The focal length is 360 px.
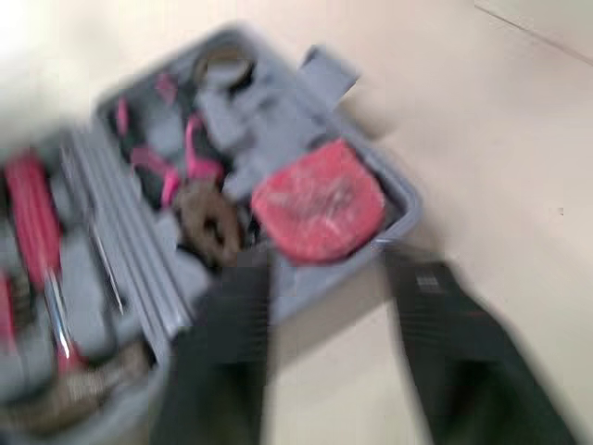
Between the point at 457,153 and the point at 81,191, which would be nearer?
the point at 457,153

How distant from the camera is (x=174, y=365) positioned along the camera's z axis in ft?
0.20

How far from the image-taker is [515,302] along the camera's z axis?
0.15 m

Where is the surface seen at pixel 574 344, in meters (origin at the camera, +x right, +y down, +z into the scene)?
(0.104, 0.045, 0.135)

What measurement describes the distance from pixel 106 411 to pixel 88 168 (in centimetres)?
13.9

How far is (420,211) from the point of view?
0.16 metres

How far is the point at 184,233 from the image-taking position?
0.18 meters

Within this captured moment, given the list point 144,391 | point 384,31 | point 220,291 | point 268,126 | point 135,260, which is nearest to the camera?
point 220,291

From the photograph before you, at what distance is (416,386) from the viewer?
76mm

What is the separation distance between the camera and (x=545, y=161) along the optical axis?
0.562 ft

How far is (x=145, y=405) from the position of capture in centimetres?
14.5

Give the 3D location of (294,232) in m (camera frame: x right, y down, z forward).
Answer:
(-0.002, 0.003, 0.158)

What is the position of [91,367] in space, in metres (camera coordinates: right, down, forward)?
(-0.091, 0.063, 0.158)

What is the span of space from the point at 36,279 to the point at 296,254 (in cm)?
14.2

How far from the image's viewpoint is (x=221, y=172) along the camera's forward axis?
0.649ft

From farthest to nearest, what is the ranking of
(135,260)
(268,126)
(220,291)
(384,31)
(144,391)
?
(384,31) → (268,126) → (135,260) → (144,391) → (220,291)

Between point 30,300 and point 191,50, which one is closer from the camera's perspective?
point 30,300

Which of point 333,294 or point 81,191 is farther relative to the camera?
point 81,191

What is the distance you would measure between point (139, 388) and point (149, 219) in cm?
8.2

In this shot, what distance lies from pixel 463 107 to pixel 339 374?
15.3 cm

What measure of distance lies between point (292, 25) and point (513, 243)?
0.21 meters

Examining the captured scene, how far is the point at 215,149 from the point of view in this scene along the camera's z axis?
20.5 centimetres

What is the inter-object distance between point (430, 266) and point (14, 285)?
215 mm
